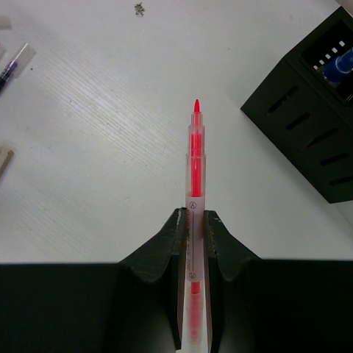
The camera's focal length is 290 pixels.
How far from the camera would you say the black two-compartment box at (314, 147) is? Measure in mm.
339 millimetres.
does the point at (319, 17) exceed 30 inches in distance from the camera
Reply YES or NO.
NO.
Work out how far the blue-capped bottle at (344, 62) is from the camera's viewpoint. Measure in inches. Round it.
11 inches.
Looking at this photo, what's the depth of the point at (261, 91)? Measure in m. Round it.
0.34 metres.
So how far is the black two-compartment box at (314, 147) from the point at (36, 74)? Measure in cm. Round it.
36 centimetres.
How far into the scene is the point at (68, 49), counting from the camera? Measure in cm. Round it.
39 centimetres.
